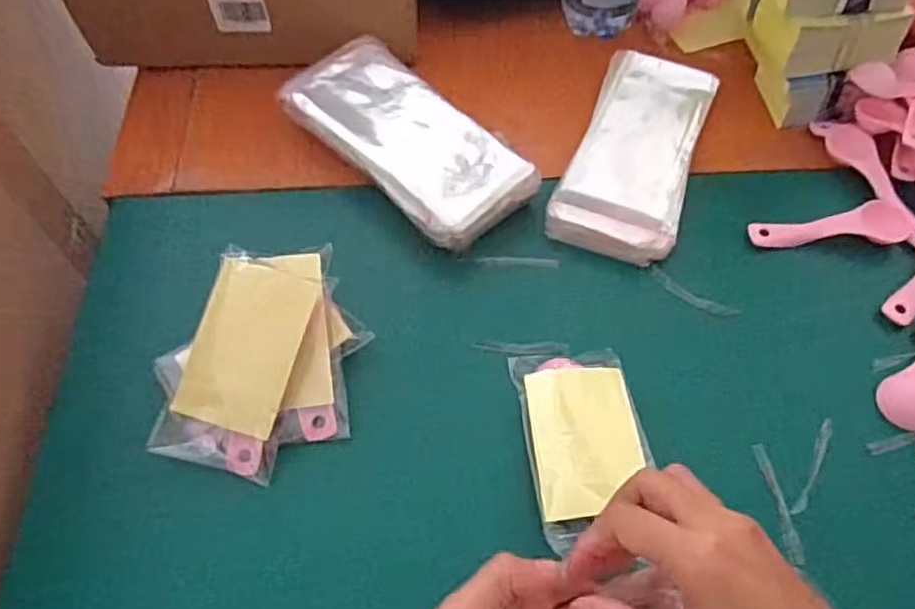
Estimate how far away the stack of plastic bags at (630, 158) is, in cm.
52.2
